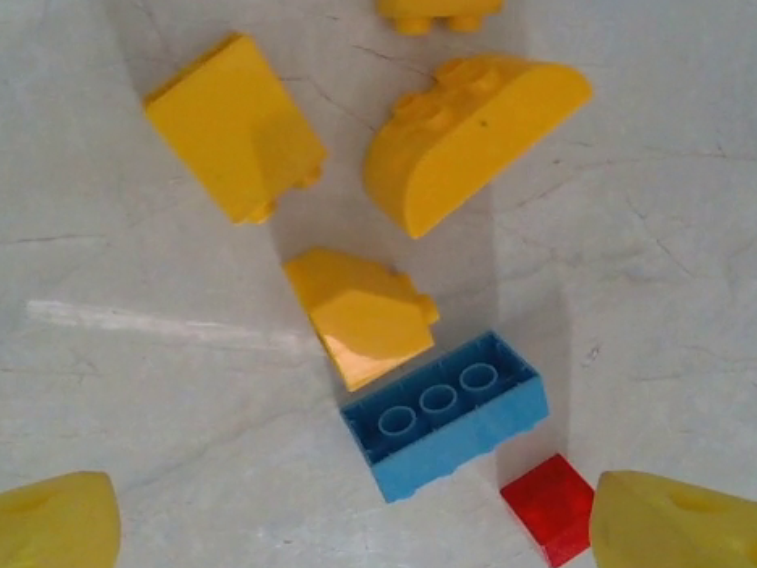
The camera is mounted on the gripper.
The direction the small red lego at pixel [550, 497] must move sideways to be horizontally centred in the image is left.
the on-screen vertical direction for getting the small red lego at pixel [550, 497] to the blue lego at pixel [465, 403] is up
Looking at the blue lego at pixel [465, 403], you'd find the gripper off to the left in this shot.
